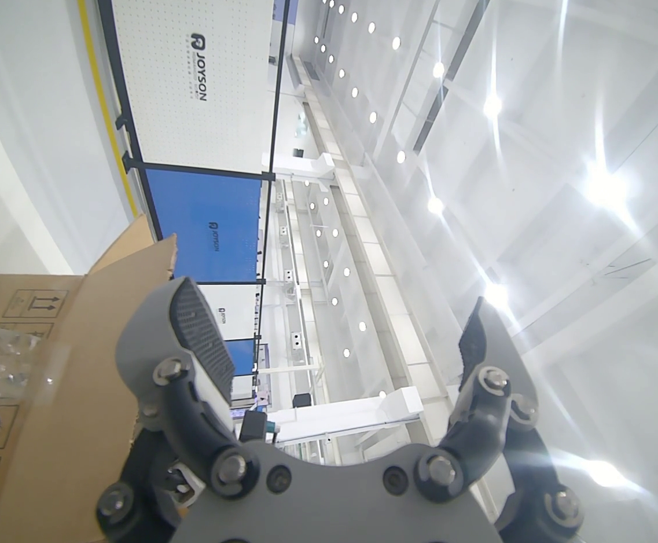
The camera is separated from the point at (105,348) by 0.21 m.
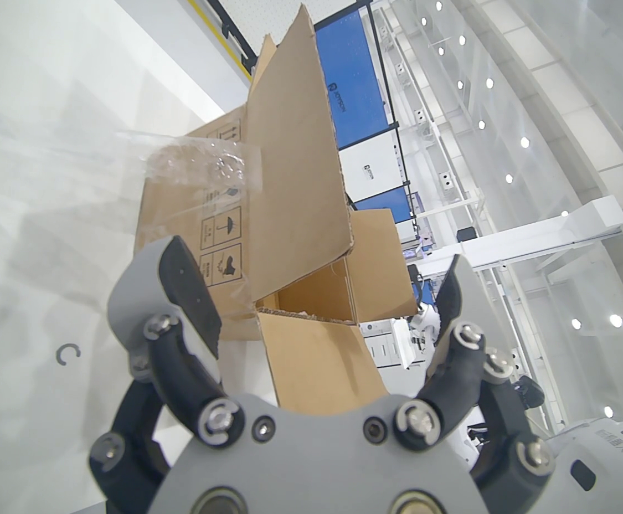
The camera is separated from the point at (482,51) by 4.99 m.
